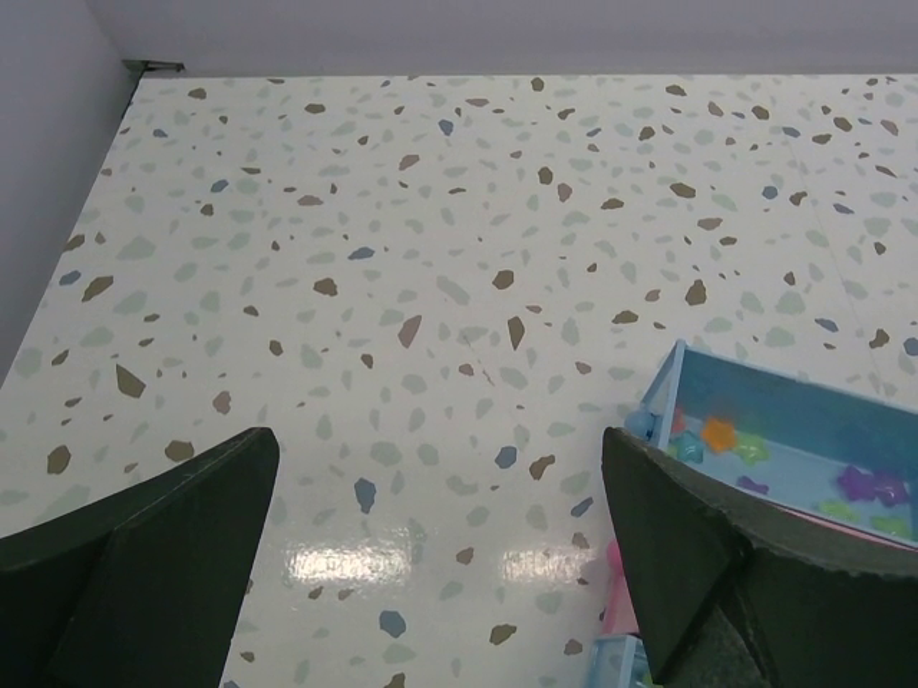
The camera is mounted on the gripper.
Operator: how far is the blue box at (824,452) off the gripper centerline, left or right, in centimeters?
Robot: 22.7 to the right
